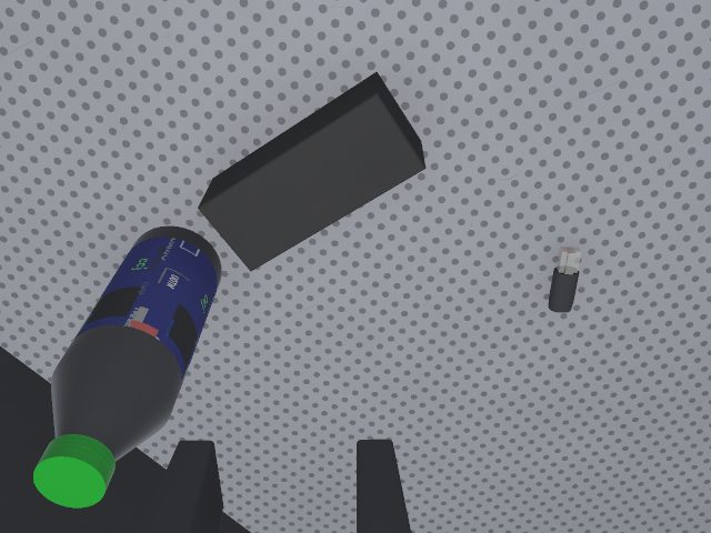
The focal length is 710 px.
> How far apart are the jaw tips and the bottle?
219 millimetres in a straight line.
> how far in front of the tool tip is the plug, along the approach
282 millimetres in the pointing direction.
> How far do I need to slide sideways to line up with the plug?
My estimate is 141 millimetres to the right.
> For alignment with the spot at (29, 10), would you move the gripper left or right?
That's left.
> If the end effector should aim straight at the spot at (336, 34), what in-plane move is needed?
Shift it 1 millimetre to the right and 14 millimetres up.
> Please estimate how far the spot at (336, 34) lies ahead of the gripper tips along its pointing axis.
Roughly 299 millimetres ahead of the tips.
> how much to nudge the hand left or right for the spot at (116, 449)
Approximately 94 millimetres to the left.
